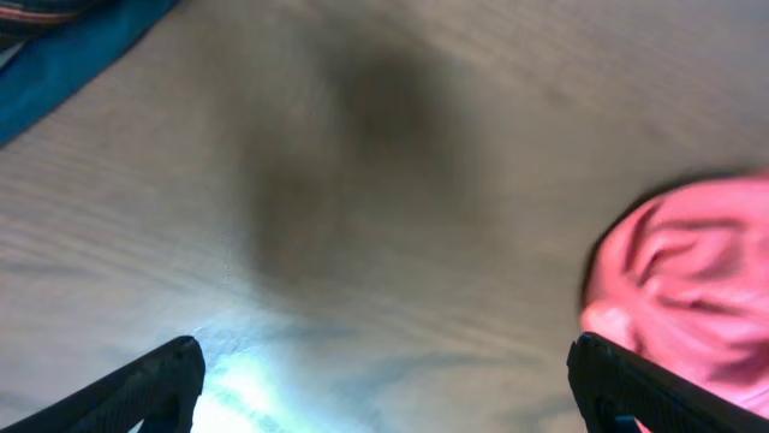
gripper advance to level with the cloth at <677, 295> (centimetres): 16
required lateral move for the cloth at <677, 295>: right
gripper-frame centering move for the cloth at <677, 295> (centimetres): right: 21 and down: 10
